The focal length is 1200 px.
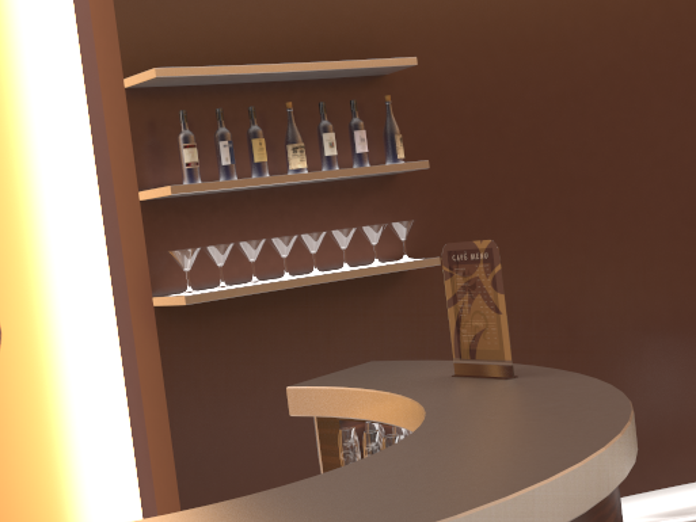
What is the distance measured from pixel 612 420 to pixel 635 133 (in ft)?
11.3

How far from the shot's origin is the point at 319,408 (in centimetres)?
388

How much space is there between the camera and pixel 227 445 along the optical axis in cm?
493

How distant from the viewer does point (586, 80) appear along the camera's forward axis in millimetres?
5874

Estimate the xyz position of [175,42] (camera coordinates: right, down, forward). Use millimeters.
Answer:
(-698, -882, 4872)

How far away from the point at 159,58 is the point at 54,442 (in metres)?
1.75

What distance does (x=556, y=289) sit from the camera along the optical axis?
19.1 ft

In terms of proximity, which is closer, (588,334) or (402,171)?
(402,171)

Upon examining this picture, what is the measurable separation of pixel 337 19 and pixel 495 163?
3.35 feet

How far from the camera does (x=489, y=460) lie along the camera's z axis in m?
2.48

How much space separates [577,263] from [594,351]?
439 mm

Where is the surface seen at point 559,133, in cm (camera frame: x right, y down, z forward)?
(101, -61, 582)

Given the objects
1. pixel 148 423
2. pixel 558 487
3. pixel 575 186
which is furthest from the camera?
pixel 575 186

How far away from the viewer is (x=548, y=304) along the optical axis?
579 centimetres

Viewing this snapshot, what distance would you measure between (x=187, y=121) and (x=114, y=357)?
1263 mm

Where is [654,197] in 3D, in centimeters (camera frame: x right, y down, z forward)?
(150, -31, 599)

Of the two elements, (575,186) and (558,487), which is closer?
(558,487)

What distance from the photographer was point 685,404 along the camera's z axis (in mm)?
6046

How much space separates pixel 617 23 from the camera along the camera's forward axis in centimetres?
593

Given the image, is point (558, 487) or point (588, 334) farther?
point (588, 334)

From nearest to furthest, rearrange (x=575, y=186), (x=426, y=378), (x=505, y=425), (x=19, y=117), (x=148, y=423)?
(x=505, y=425) < (x=426, y=378) < (x=148, y=423) < (x=19, y=117) < (x=575, y=186)

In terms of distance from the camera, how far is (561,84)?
583cm

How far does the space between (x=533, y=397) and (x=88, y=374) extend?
2779 mm
